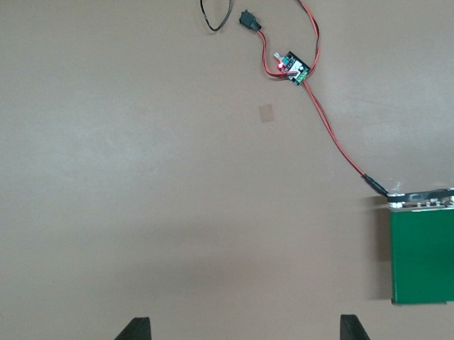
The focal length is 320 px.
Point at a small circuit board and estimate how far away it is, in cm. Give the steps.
Position in the image: (292, 64)
Edges: (276, 53), (305, 78)
Span in the image = √((305 - 276)² + (78 - 53)²) = 38 px
True span ≈ 6.5 cm
Depth = focal length × true span / span in the image = 320 × 6.5 / 38 = 54.7 cm
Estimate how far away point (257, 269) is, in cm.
59.4
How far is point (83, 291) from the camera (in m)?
0.631
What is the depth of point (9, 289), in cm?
64.4
